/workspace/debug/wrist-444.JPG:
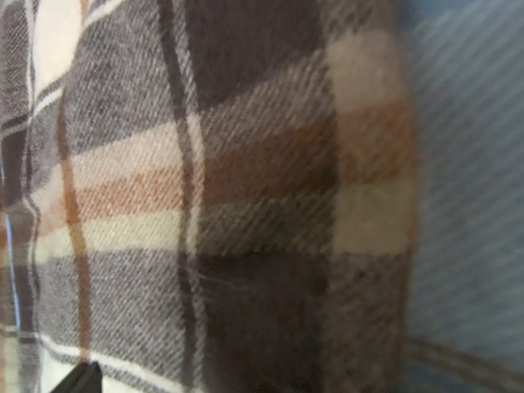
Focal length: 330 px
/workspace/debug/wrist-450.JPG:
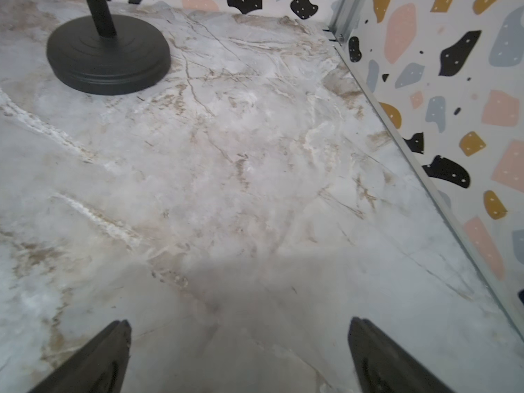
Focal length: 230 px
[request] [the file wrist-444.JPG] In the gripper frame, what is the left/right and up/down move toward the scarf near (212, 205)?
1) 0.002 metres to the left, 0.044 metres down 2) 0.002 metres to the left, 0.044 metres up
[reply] 2) 0.002 metres to the left, 0.044 metres up
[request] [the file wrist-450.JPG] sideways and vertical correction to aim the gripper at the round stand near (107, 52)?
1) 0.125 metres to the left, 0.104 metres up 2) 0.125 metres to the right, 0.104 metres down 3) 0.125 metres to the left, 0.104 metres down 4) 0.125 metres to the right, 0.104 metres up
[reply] 1) 0.125 metres to the left, 0.104 metres up
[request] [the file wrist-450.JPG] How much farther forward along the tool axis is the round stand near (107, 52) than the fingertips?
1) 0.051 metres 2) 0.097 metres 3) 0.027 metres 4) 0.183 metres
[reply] 4) 0.183 metres
